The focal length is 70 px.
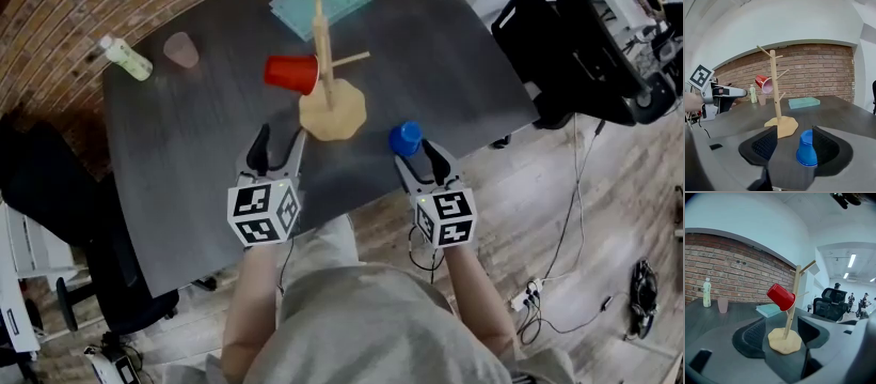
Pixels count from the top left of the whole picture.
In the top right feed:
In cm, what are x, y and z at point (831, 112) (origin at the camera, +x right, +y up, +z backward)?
(31.0, -11.1, -33.3)

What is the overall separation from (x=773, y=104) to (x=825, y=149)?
0.62m

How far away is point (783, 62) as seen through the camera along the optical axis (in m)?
0.81

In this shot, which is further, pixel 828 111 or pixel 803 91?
pixel 803 91

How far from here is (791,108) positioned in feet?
1.67

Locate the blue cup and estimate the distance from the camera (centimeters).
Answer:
(807, 148), 11.3 centimeters

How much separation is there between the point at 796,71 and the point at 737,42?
1.00 meters

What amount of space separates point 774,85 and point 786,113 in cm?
23.7

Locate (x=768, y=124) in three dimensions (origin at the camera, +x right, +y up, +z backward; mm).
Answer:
(-59, -140, -322)

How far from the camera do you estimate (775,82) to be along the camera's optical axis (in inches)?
10.76

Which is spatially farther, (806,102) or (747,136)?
(806,102)

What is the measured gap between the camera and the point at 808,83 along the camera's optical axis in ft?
2.53

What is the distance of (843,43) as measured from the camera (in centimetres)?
45.9

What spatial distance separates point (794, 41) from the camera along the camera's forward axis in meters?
0.62

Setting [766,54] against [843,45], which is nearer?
[766,54]

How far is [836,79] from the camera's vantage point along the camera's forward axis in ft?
2.14

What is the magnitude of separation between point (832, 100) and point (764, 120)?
637 millimetres

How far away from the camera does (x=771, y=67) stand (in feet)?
0.87
